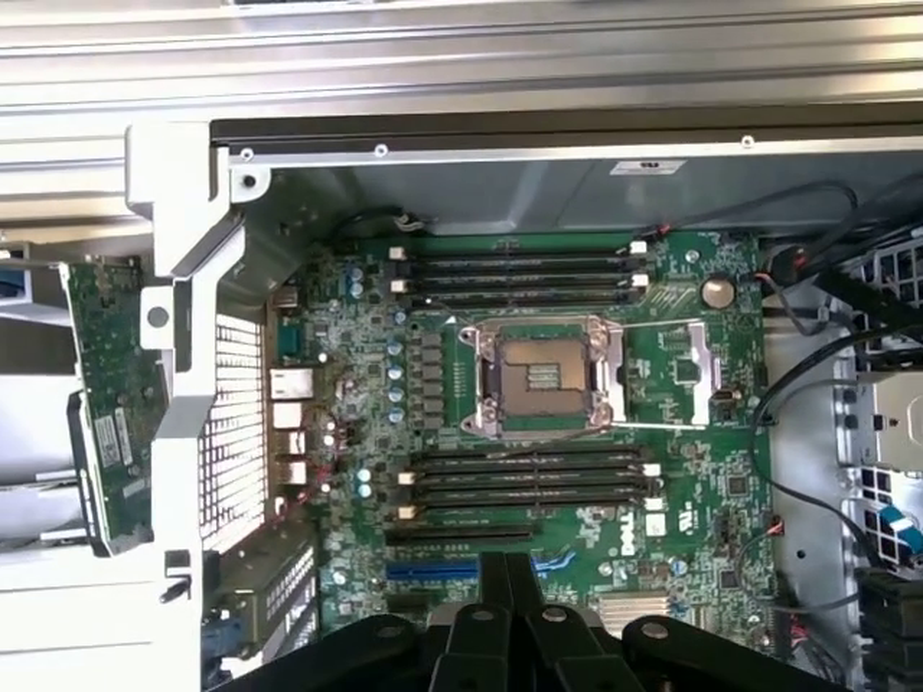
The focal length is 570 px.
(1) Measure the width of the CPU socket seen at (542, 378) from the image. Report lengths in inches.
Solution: 3 inches
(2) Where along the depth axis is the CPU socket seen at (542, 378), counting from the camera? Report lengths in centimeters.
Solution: 36 centimeters
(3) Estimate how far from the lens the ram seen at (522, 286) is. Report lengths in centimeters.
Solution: 36 centimeters
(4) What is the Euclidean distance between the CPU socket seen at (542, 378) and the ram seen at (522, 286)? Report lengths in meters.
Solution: 0.06 meters
